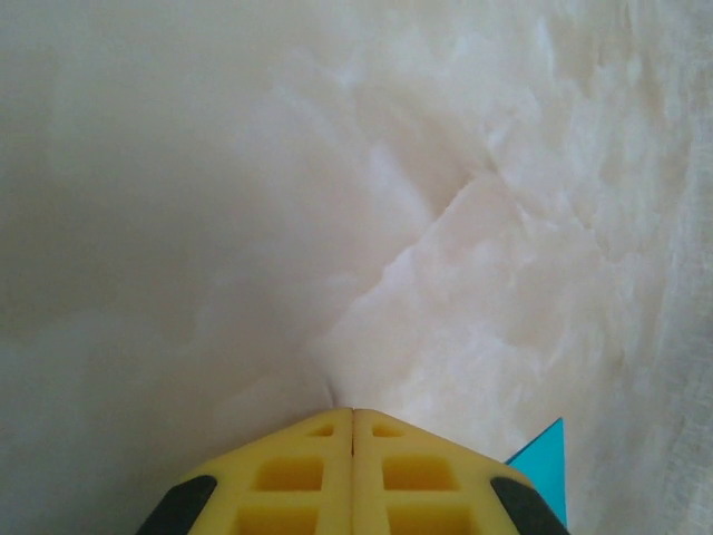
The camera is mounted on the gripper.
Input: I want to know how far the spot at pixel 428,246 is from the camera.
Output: ~4.4 inches
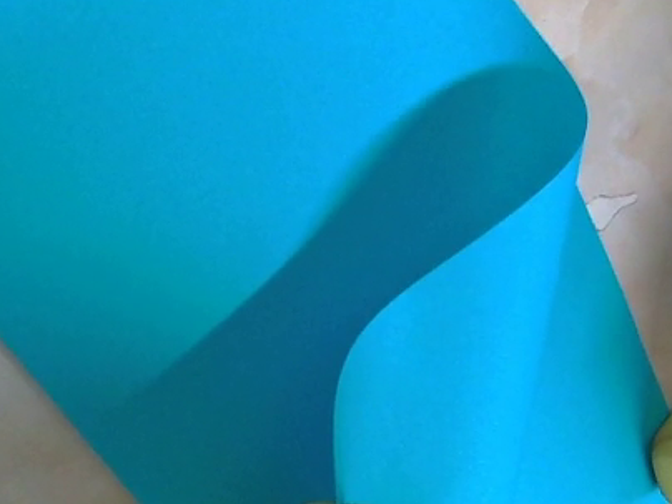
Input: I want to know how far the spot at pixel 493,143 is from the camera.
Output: ~4.2 inches
